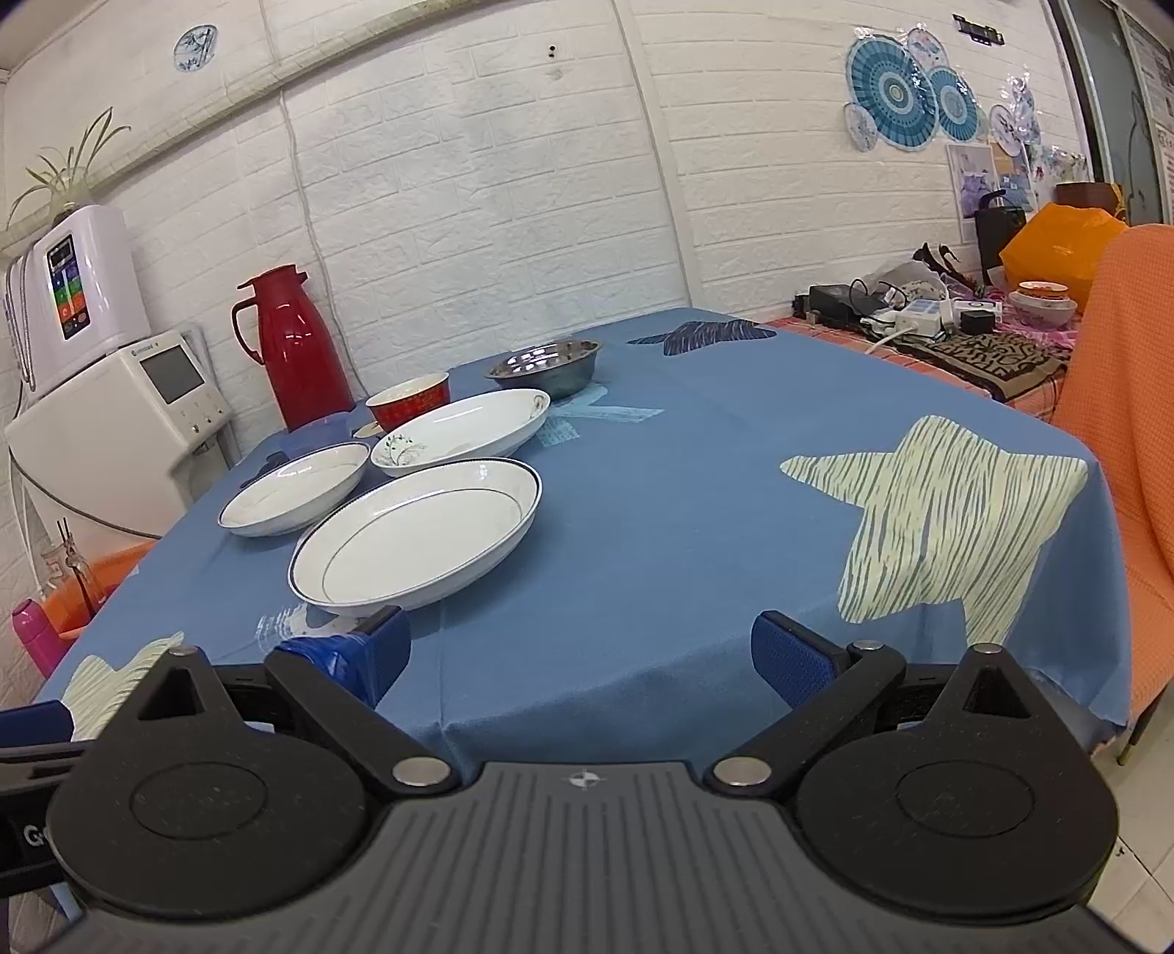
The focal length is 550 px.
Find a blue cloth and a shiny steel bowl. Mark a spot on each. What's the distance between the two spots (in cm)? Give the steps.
Blue cloth: at (605, 643), depth ≈ 24.5 cm
Shiny steel bowl: at (560, 369), depth ≈ 57.8 cm
Offset across the image ≈ 19.6 cm
Depth offset = 57.8 - 24.5 = 33.3 cm
Distance = sqrt(offset across the image^2 + depth offset^2) = sqrt(19.6^2 + 33.3^2) = 38.6 cm
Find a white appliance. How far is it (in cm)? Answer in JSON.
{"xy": [119, 442], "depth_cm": 68.3}
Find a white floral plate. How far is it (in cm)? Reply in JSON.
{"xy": [475, 422], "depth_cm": 56.8}
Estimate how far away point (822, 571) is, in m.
0.249
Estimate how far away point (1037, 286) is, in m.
0.751
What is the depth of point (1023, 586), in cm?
24.2
